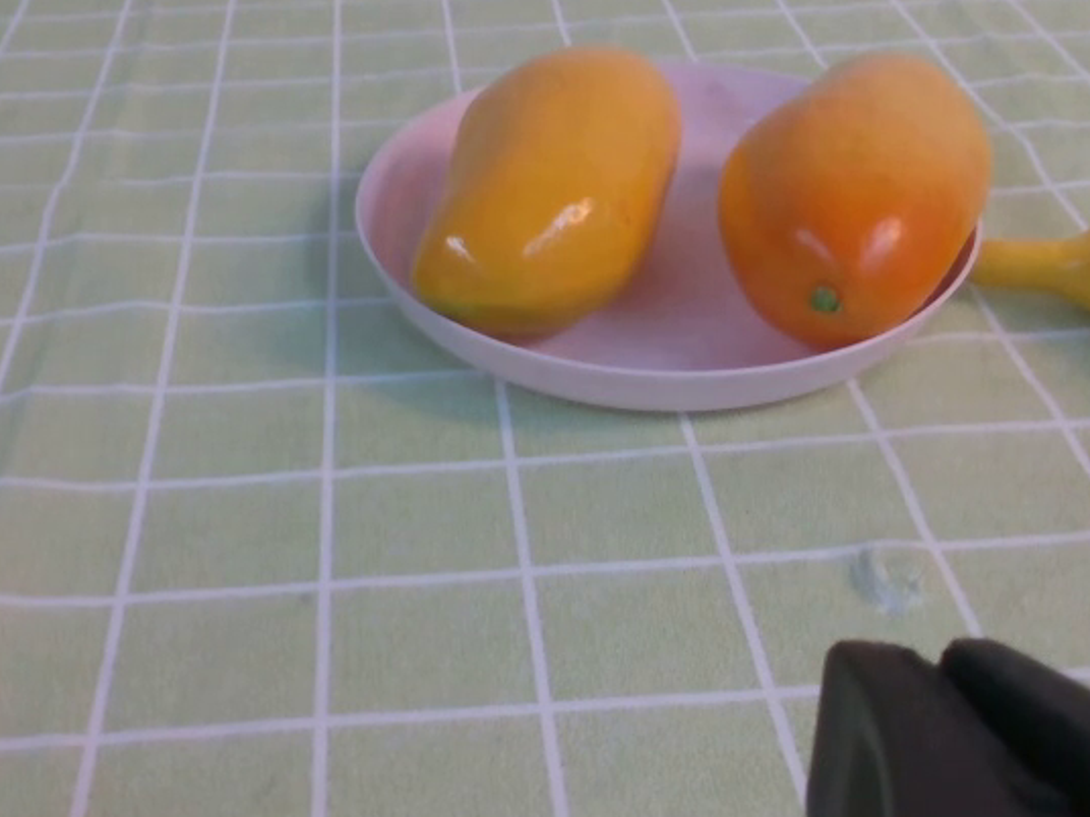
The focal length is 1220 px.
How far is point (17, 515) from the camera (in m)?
0.32
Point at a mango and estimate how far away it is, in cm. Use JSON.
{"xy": [564, 157], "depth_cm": 33.5}
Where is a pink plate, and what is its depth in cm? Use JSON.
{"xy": [682, 344], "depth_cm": 35.6}
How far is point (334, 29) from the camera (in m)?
0.54
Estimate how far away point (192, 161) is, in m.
0.46
